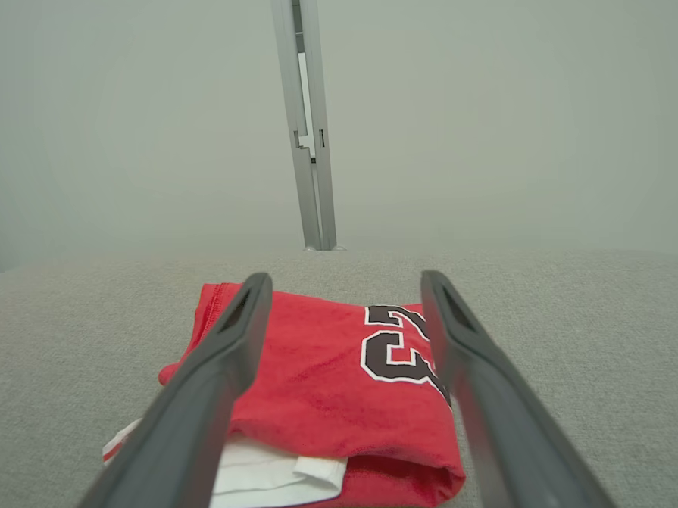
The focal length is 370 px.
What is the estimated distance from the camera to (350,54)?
27.76 inches

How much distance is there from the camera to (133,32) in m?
0.748

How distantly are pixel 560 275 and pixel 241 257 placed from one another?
0.409 metres

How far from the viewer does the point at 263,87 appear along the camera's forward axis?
2.479ft

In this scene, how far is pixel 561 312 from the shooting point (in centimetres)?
36.1

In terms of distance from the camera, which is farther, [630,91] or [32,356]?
[630,91]

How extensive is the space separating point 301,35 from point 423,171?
35.6 cm

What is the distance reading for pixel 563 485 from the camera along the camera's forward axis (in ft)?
0.182

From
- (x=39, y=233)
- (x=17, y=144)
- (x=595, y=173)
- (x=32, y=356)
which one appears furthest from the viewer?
(x=39, y=233)

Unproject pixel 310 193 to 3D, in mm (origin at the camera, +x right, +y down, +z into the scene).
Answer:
(-63, -135, 836)

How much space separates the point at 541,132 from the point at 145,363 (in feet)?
2.454

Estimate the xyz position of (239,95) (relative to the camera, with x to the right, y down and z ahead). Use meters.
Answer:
(-0.204, -0.329, 0.768)

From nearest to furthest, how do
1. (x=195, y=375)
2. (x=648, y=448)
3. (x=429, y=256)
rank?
(x=195, y=375)
(x=648, y=448)
(x=429, y=256)

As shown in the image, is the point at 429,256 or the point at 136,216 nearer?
the point at 429,256

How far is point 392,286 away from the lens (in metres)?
0.422

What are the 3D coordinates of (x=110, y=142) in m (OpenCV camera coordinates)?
(-0.534, -0.261, 0.860)

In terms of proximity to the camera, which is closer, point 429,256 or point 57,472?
point 57,472

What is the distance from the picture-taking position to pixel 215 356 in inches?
3.12

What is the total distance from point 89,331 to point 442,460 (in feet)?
1.223

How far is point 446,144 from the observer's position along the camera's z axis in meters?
0.747

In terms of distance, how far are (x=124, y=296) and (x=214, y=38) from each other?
55.5 centimetres

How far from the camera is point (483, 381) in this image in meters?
0.074

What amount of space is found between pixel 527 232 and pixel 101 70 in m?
0.982
